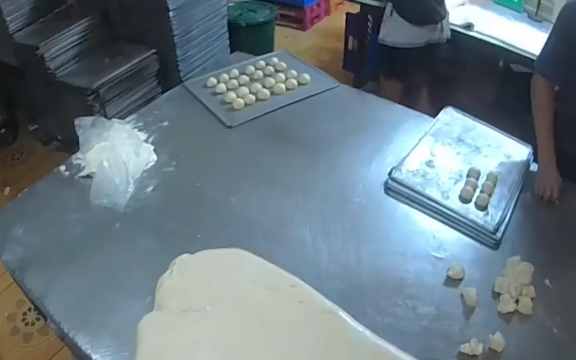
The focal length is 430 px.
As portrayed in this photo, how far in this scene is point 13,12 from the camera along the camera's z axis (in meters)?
1.92

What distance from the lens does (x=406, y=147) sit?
1.23 meters

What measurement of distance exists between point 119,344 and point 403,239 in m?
0.68

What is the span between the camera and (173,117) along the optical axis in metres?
1.32

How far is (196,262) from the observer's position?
2.958 feet

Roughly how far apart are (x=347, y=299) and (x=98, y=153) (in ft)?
2.49

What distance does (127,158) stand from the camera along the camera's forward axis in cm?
113.3

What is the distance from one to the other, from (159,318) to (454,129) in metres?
1.03

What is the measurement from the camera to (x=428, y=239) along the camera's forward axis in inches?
39.35

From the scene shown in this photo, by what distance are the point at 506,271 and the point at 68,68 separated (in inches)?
79.80

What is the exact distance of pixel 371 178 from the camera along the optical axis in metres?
1.15

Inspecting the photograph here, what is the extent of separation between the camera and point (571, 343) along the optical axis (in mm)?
792

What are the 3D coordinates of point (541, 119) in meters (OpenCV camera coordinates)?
(0.767, -0.188, 1.128)

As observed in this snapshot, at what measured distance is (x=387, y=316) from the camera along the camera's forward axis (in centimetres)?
83.7

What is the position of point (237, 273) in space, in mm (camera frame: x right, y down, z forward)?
(-105, 195, 883)

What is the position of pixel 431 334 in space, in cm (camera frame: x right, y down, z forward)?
(30.0, 31.1, 80.8)

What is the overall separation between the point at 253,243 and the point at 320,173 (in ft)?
0.96
